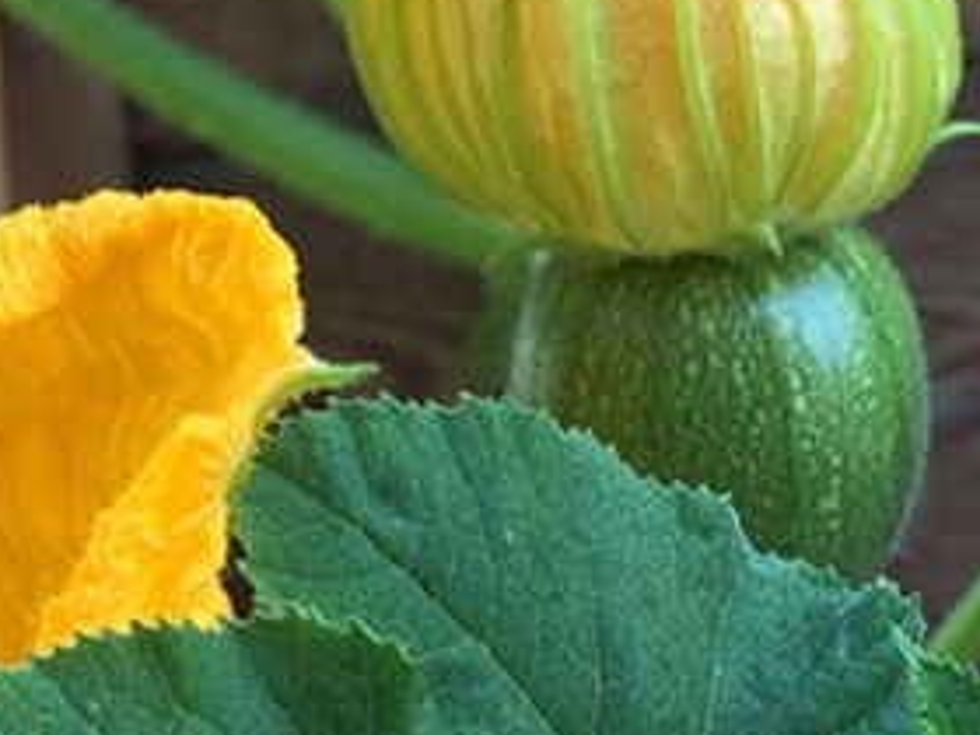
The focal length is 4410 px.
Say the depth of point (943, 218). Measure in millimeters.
Seen from the camera, point (943, 218) lies at a depth of 643 mm.
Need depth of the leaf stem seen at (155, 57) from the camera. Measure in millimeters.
The range from the camera to the leaf stem seen at (155, 57) is 593 mm.
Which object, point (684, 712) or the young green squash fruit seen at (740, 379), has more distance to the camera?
Between point (684, 712) and the young green squash fruit seen at (740, 379), the one lying at greater depth is the young green squash fruit seen at (740, 379).
